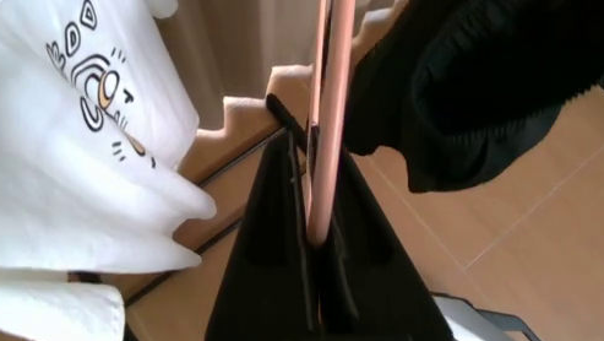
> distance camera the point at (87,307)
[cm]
about 34.6 centimetres
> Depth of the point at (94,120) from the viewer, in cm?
about 38.2 centimetres
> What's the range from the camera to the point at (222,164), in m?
about 1.240 metres
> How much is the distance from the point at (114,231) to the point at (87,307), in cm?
about 10.7 centimetres
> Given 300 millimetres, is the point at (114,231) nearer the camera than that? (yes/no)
no
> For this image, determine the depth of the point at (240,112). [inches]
about 51.2 inches
